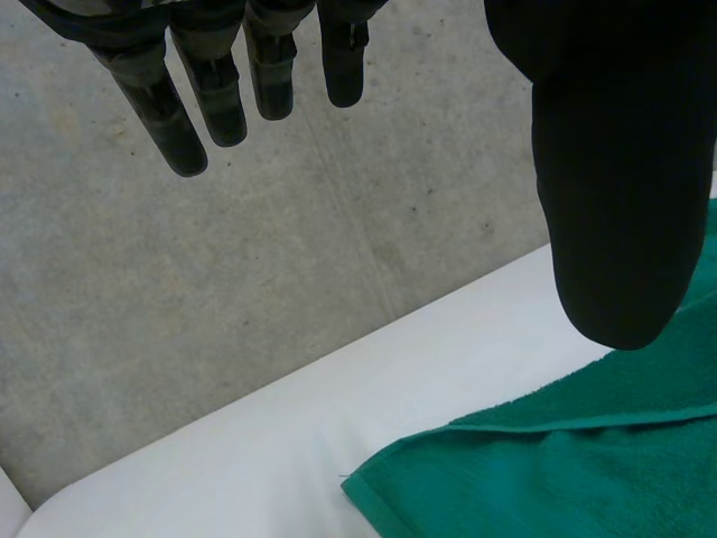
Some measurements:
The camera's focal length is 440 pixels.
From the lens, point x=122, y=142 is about 57.2 centimeters away.
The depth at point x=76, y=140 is 55.7 centimeters.
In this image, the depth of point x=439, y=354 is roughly 55.3 centimeters.
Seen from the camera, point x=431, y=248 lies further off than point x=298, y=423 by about 17.1 centimeters.
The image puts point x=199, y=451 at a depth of 56.0 centimeters.
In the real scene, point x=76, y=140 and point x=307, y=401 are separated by 44.9 centimeters, point to point.
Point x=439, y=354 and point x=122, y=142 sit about 49.4 centimeters from each other.
